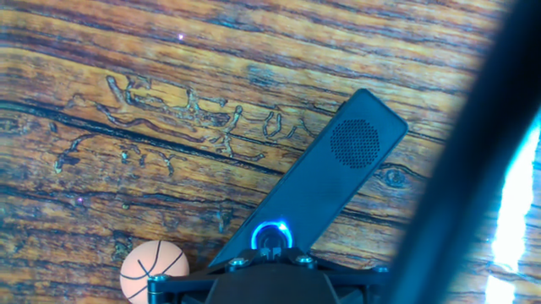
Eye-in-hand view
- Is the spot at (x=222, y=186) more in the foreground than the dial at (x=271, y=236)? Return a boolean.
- false
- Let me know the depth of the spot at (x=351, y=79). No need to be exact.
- 39 centimeters
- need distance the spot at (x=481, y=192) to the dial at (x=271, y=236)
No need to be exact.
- 24 centimeters
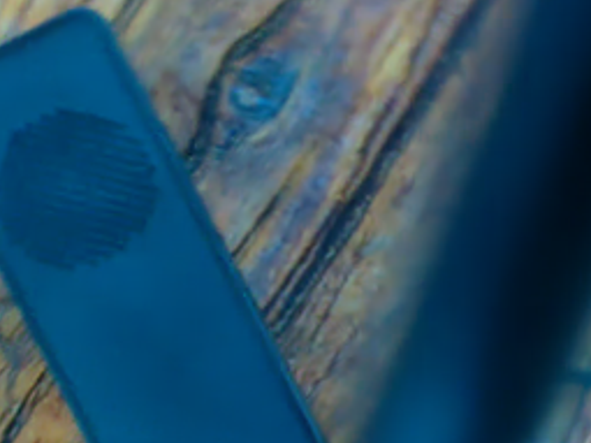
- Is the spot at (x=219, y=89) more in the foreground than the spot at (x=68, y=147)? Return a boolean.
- false
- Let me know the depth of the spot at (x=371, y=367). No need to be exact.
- 34 centimeters
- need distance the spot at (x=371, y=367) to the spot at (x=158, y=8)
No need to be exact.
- 14 centimeters
